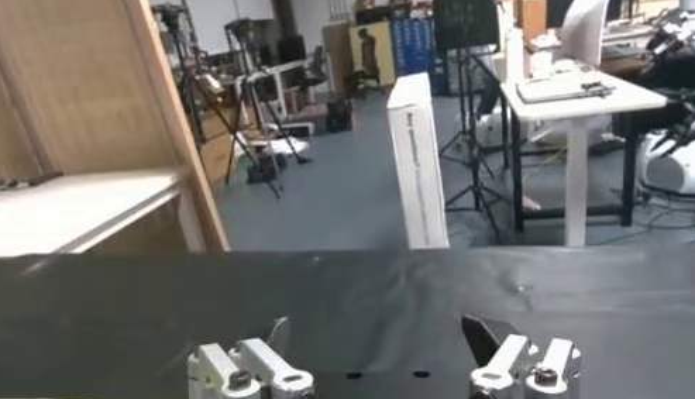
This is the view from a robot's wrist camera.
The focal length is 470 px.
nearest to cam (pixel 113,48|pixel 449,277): Pixel 449,277.
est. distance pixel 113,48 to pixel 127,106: 0.7 ft.
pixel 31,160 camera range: 6.9 ft.
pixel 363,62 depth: 21.1 ft.
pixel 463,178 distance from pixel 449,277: 8.9 ft.
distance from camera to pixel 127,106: 5.6 ft.
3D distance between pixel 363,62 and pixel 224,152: 9.2 ft.
